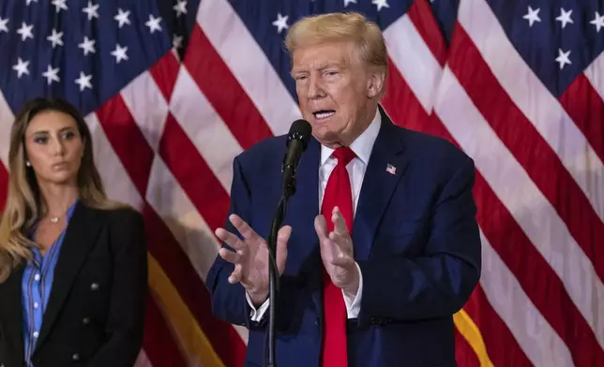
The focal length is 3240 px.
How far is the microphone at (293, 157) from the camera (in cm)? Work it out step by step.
Opposite edges: (306, 121), (284, 196)
Real span across the view ≈ 14.2 cm
Span in the image = √((306 − 284)² + (196 − 121)²) = 78 px
Distance = focal length × real span ÷ span in the image = 3240 × 14.2 ÷ 78 = 589.8 cm
